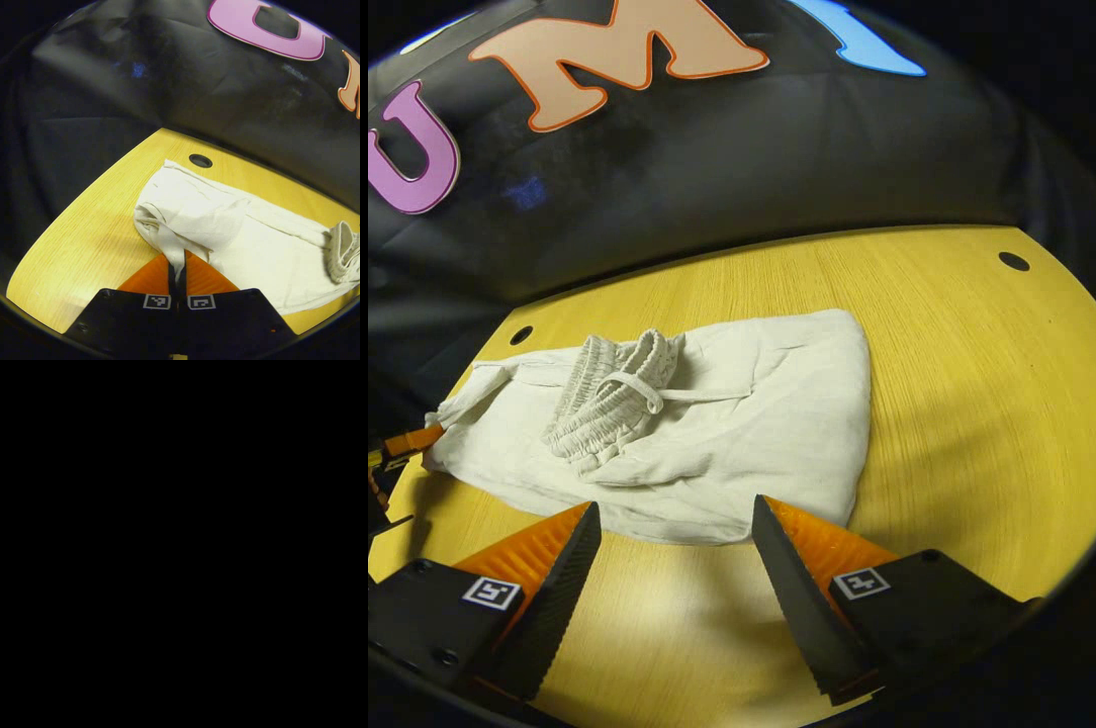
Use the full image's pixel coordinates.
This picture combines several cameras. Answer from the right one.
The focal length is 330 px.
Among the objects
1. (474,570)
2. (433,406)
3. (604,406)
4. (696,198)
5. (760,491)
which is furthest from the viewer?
(433,406)

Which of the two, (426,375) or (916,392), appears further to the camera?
(426,375)

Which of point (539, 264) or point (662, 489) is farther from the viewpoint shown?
point (539, 264)

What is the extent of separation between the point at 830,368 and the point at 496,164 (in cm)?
54.7

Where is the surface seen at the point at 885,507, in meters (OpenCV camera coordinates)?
(0.114, 0.111, 0.193)

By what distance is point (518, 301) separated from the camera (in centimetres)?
59.1

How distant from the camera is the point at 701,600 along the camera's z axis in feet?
0.567

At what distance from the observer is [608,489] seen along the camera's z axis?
244 millimetres

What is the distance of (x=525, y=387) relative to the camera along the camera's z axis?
0.379 meters

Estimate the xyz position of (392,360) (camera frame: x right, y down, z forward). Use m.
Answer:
(-0.759, -0.015, 0.432)

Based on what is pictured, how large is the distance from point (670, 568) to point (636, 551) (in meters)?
0.034

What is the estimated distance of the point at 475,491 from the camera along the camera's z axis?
0.274m

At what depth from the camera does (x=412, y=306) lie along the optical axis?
17.88 inches

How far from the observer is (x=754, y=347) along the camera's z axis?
29.6cm

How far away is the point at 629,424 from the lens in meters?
0.264

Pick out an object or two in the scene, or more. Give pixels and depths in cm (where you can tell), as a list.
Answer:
- trousers (771, 426): 21.7 cm
- table (982, 405)
- waist (613, 395): 24.3 cm

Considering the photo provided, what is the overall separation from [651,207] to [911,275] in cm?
37.9

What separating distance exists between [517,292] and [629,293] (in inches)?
11.14
